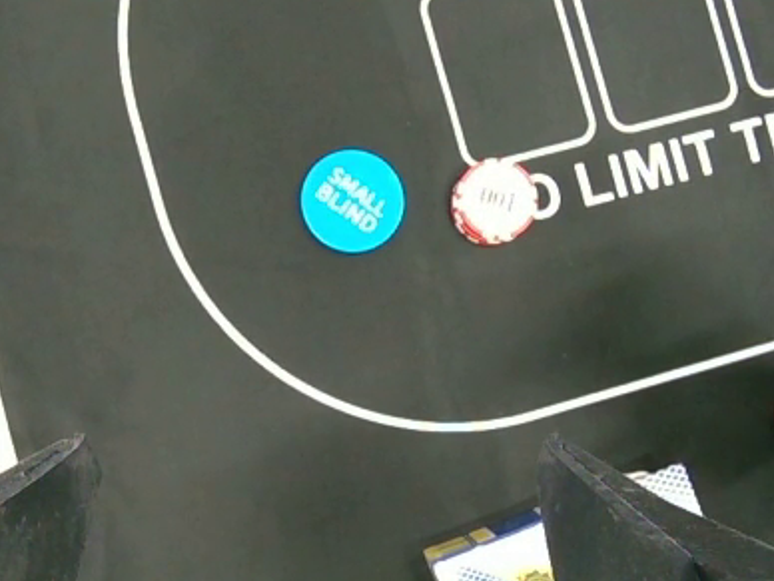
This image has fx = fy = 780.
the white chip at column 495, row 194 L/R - right
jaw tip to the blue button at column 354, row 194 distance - 25.4 centimeters
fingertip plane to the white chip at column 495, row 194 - 22.6 centimeters
